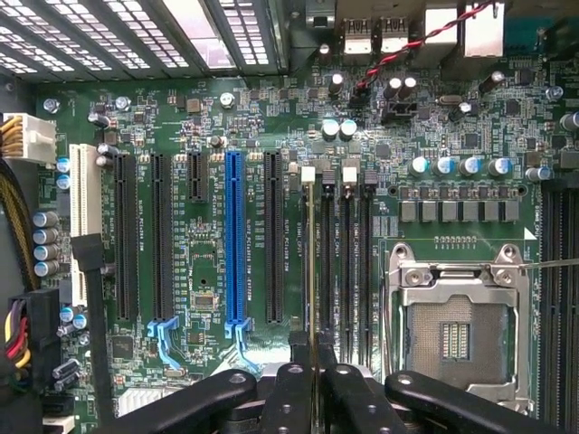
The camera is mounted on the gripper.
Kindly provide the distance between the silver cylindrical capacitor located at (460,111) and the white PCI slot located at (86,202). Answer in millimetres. A string stretched from the silver cylindrical capacitor located at (460,111) to the white PCI slot located at (86,202) would measure 195mm.
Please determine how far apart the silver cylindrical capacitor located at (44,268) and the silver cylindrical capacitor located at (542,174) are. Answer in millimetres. The actual distance between the silver cylindrical capacitor located at (44,268) and the silver cylindrical capacitor located at (542,174) is close to 264mm.
